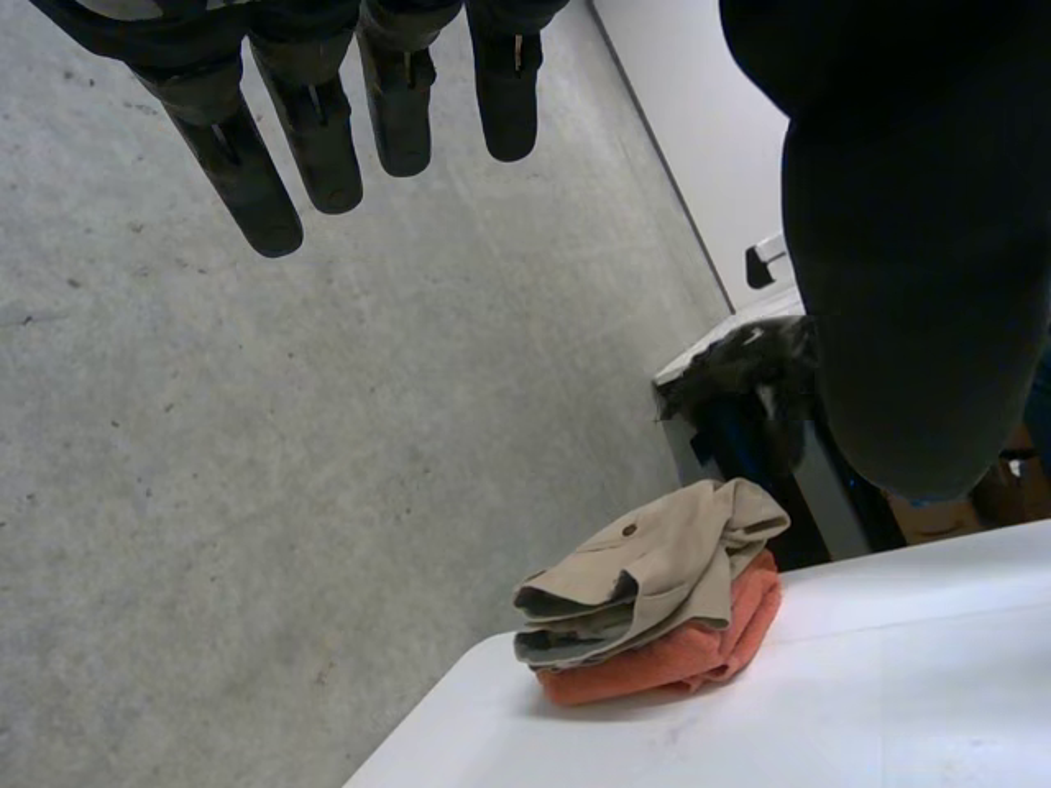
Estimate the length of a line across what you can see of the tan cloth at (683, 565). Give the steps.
Actual size: about 26.8 cm
Edges: (528, 624), (786, 527)
Apparent size = sqrt((786 - 528)^2 + (624 - 527)^2) = 276 px
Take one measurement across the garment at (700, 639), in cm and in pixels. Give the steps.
Actual size: about 21.2 cm
Edges: (580, 703), (780, 597)
Apparent size = sqrt((780 - 580)^2 + (703 - 597)^2) = 226 px
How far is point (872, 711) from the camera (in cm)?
43.3
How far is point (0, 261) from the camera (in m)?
0.605
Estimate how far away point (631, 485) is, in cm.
144.5
